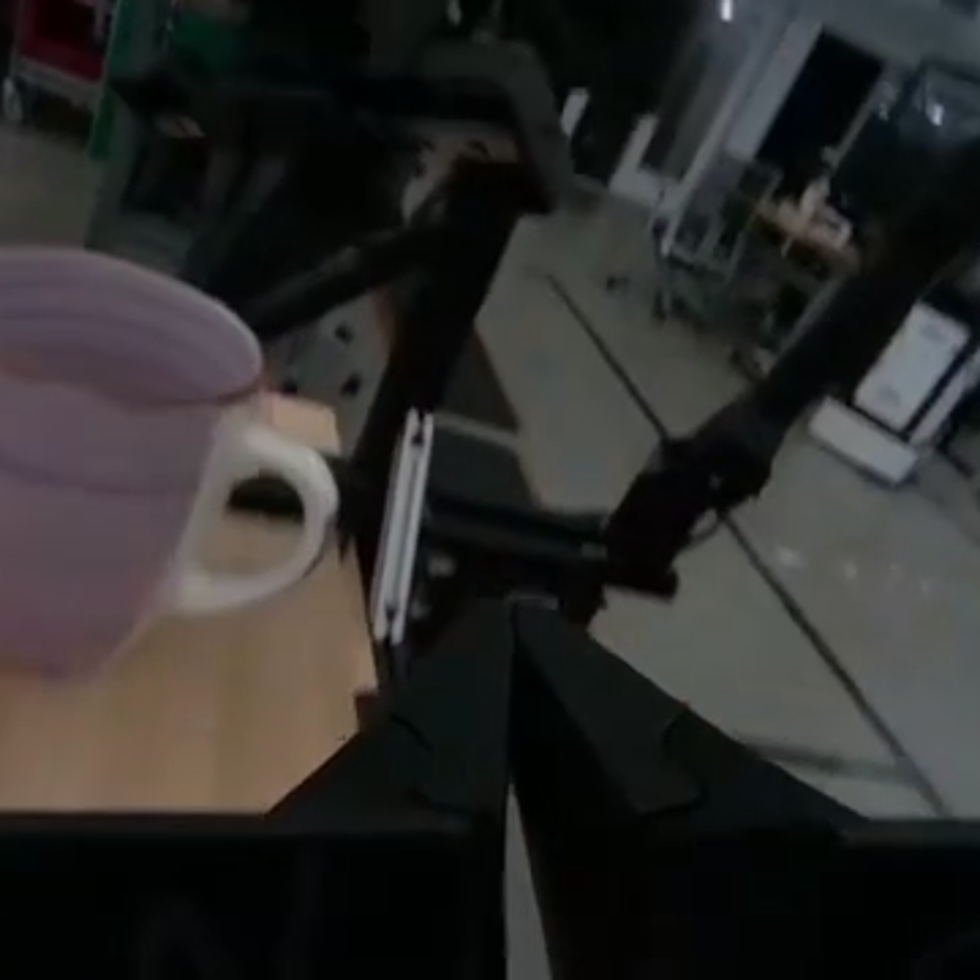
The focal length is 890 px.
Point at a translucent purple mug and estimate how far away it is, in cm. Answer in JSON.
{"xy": [91, 434], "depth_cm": 21.3}
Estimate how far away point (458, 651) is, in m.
0.088
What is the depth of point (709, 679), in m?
2.119
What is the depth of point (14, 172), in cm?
315.2
